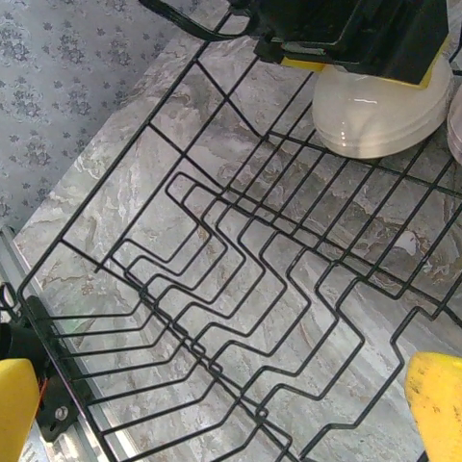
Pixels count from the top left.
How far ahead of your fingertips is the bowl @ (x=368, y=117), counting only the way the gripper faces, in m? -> Roughly 0.229m
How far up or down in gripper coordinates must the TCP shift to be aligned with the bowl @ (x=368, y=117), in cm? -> Up: 2.8cm
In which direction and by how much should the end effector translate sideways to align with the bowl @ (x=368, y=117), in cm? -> Right: 11.7cm
